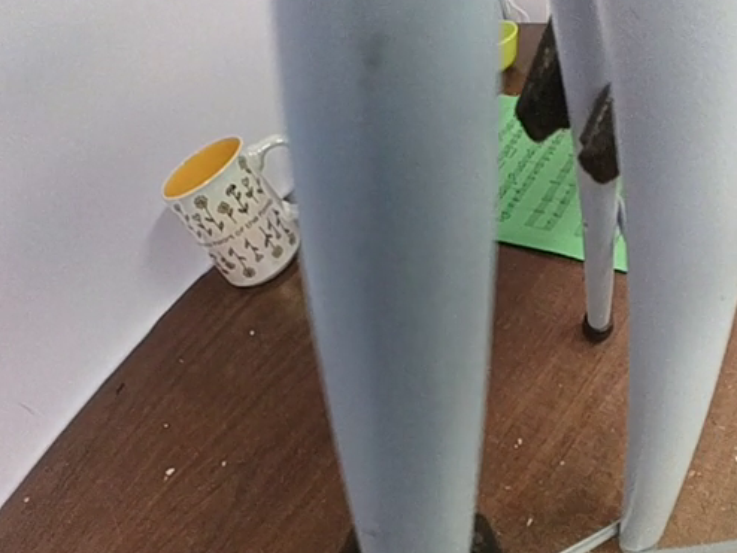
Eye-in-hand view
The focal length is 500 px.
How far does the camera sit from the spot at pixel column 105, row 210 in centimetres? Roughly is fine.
47
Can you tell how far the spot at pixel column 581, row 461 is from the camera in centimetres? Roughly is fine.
24
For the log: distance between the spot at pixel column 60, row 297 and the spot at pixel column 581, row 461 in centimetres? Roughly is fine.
49
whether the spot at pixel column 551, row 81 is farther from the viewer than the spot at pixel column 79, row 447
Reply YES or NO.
NO
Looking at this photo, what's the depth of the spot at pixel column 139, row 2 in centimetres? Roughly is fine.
42
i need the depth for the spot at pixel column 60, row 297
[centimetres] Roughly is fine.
45
